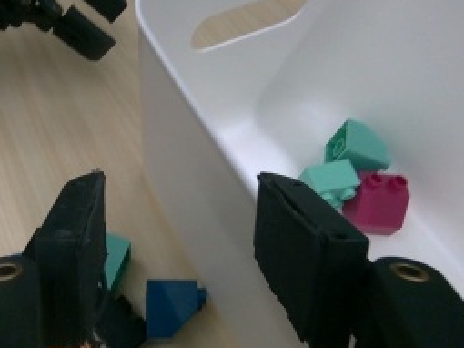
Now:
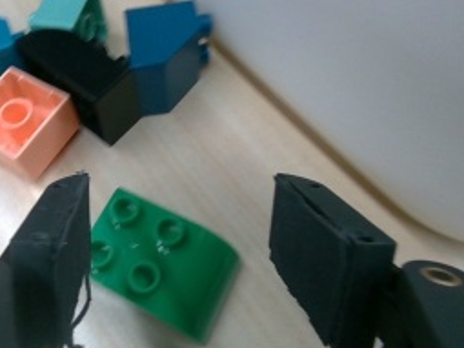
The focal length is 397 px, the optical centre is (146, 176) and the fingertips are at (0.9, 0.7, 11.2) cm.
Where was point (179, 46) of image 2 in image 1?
[182, 321]
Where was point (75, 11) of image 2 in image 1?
[113, 272]
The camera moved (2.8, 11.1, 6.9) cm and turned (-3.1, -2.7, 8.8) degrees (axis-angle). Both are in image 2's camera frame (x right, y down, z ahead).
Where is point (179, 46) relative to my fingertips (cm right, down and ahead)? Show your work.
Same point in image 1: (182, 321)
Lens distortion: small
With the camera's turn undone = (182, 321) rotated by (3.1, 2.7, -8.8) degrees = (220, 290)
Disparity in y = 290 - 46 = 244 px
Pixels from centre = 290 - 176 = 114 px
Depth = (focal length × move down - pixels from centre × move ahead) / disparity = (397 × 11.1 - 114 × 6.9) / 244 = (4406.7 - 786.6) / 244 = 3620.1 / 244 = 14.8 cm
Right of the camera = (x - centre x) × depth / focal length = (179 - 146) × 14.8 / 397 = 1.2 cm
Down from the camera = (y - centre y) × depth / focal length = (46 - 176) × 14.8 / 397 = -4.8 cm
From the fingertips = (right, down, depth) - fingertips = (1.2, -4.8, 14.8) - (0.9, 0.7, 11.2) = (0.3, -5.5, 3.6) cm
Between the fingers? no
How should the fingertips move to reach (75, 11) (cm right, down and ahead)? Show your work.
Same point in image 1: (113, 272)
Lens distortion: small
With the camera's turn undone = (113, 272) rotated by (3.1, 2.7, -8.8) degrees = (145, 252)
Disparity in y = 252 - 11 = 241 px
Pixels from centre = 252 - 176 = 76 px
Depth = (focal length × move down - pixels from centre × move ahead) / disparity = (397 × 11.1 - 76 × 6.9) / 241 = (4406.7 - 524.4) / 241 = 3882.3 / 241 = 16.1 cm
Right of the camera = (x - centre x) × depth / focal length = (75 - 146) × 16.1 / 397 = -2.9 cm
Down from the camera = (y - centre y) × depth / focal length = (11 - 176) × 16.1 / 397 = -6.7 cm
From the fingertips = (right, down, depth) - fingertips = (-2.9, -6.7, 16.1) - (0.9, 0.7, 11.2) = (-3.8, -7.4, 4.9) cm
Between the fingers? no
